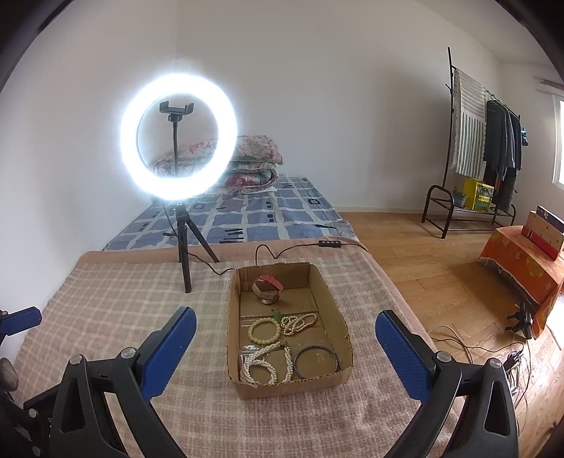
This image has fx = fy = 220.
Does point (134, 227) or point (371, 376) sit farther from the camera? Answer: Point (134, 227).
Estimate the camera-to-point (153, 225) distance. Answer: Around 832 mm.
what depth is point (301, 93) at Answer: Around 1320 mm.
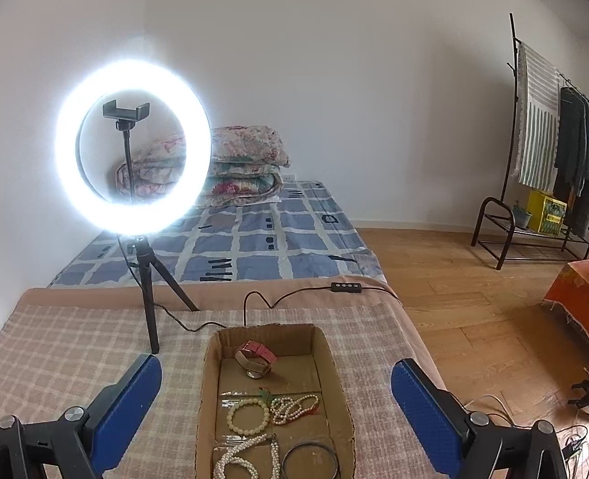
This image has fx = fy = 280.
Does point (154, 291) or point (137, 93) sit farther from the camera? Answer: Point (154, 291).
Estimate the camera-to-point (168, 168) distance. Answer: Around 1051 mm.
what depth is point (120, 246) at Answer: Around 824 mm.
